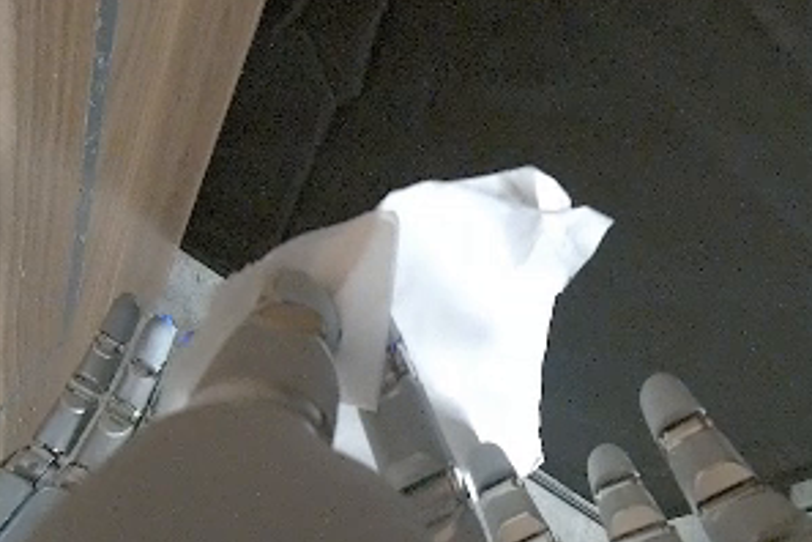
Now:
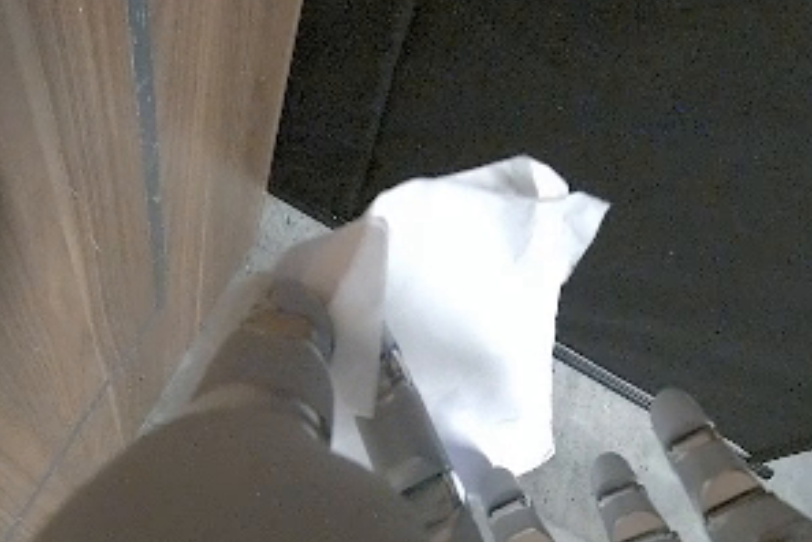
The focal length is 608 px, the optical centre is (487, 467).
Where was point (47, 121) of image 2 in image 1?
[9, 158]
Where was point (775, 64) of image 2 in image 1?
[625, 198]
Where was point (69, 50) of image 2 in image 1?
[40, 104]
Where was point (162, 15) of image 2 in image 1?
[118, 86]
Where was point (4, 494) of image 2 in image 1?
out of view
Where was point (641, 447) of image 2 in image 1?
hidden
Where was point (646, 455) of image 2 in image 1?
hidden
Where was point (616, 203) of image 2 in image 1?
hidden
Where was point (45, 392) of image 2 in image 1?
out of view
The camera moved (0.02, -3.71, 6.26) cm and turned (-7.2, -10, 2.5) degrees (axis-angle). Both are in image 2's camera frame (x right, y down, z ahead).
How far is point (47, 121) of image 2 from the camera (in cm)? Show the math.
Same point in image 1: (9, 158)
Lens distortion: small, but non-square pixels can throw off triangulation
Depth ≈ 28.6 cm
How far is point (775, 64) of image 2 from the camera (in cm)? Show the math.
Same point in image 1: (625, 198)
Lens distortion: small, but non-square pixels can throw off triangulation
Depth ≈ 48.9 cm
